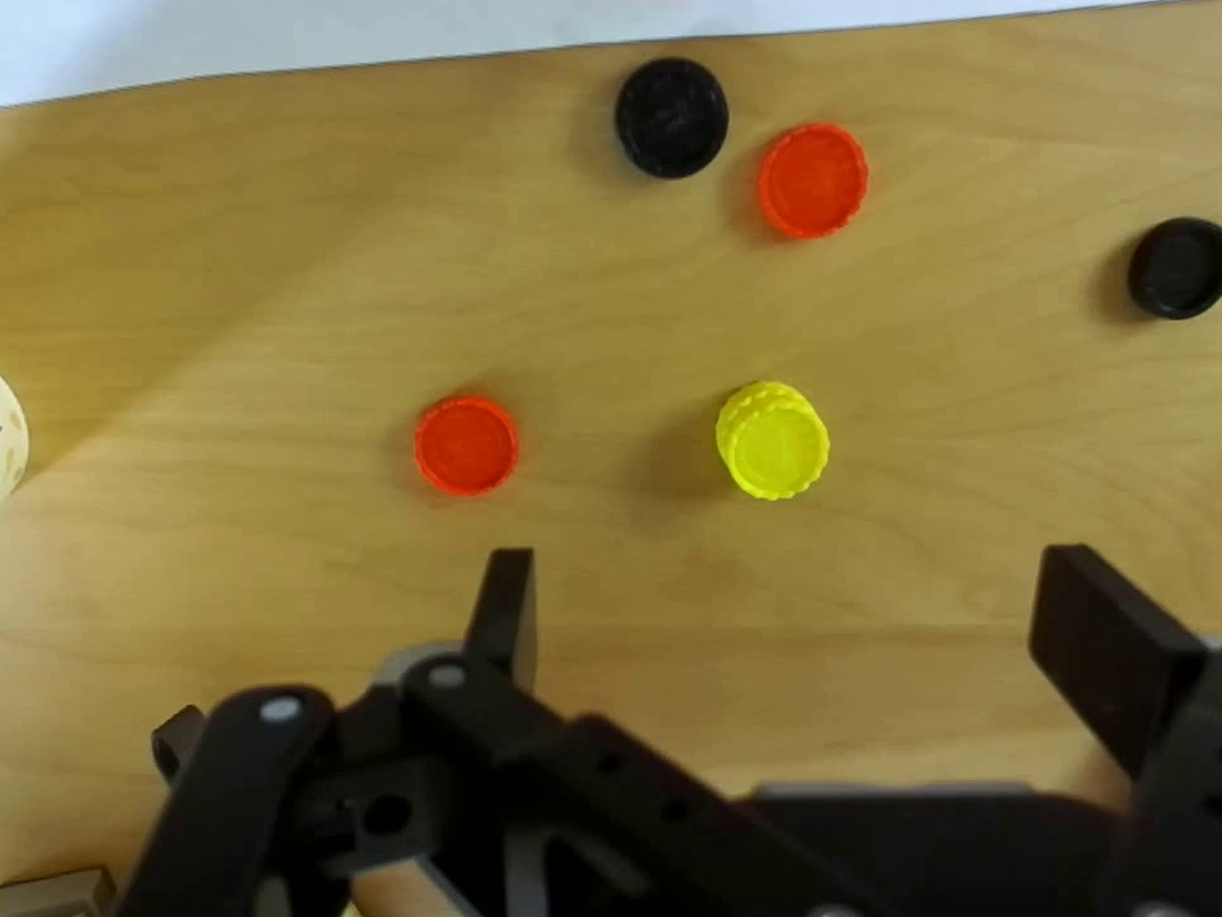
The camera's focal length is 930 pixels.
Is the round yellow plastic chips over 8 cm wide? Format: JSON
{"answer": false}
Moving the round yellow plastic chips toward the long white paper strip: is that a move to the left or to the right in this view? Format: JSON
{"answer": "left"}
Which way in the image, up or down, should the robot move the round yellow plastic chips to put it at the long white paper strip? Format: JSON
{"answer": "up"}
